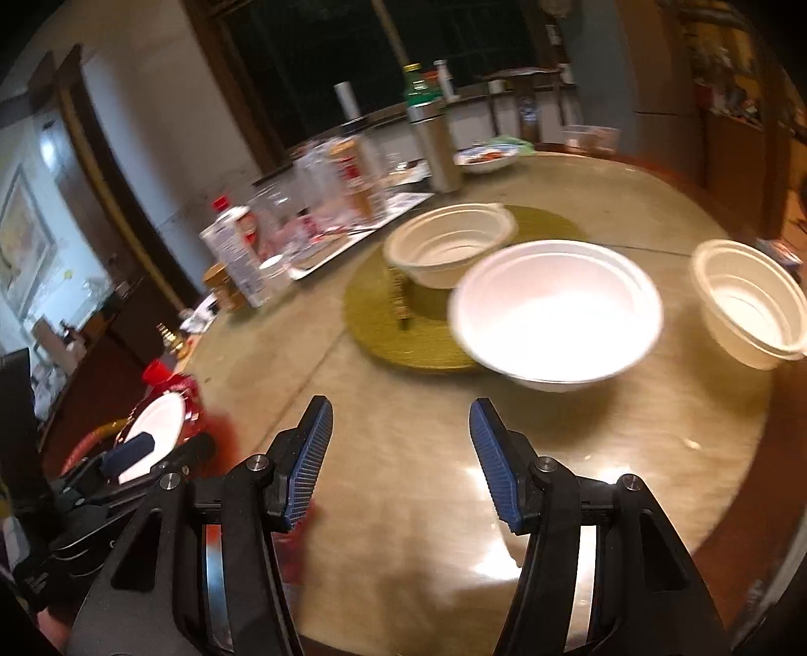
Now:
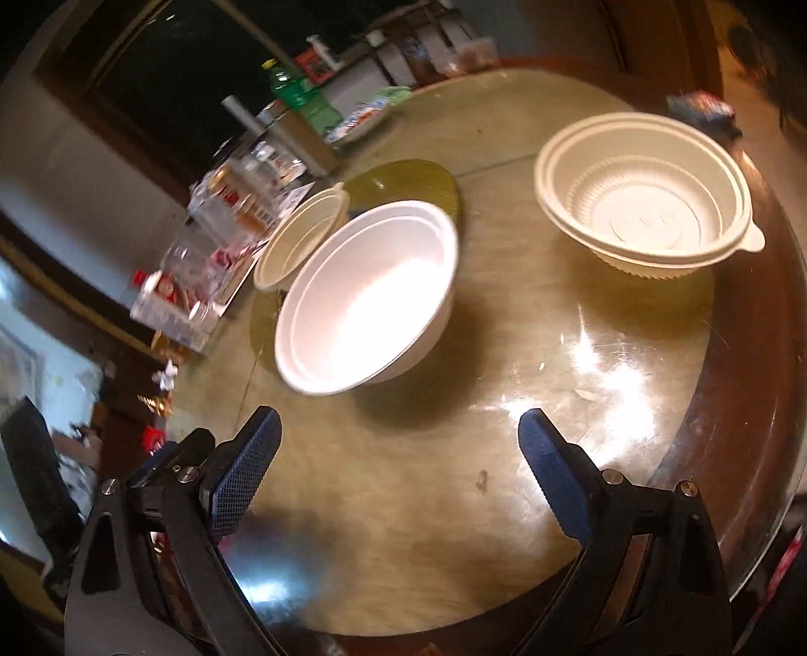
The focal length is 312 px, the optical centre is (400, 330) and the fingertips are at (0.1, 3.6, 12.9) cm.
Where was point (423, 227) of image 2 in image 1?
[609, 275]
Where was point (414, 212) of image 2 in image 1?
[605, 258]
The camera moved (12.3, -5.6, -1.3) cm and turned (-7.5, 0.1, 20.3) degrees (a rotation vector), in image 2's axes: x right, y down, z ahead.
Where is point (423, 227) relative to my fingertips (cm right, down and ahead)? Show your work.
In image 1: (609, 275)
Lens distortion: too large to triangulate
Estimated depth: about 21.2 cm
Right of the camera: about 1.7 cm
Down from the camera: about -7.3 cm
From the fingertips = (right, down, depth) - fingertips = (1.7, -7.3, 21.2) - (0.1, 3.6, 12.9) = (1.6, -10.9, 8.3) cm
Between the fingers? no
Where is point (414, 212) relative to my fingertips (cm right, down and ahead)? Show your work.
In image 1: (605, 258)
Lens distortion: too large to triangulate
Estimated depth: about 21.4 cm
Right of the camera: about 1.1 cm
Down from the camera: about -8.5 cm
From the fingertips = (right, down, depth) - fingertips = (1.1, -8.5, 21.4) - (0.1, 3.6, 12.9) = (1.0, -12.1, 8.5) cm
Between the fingers? no
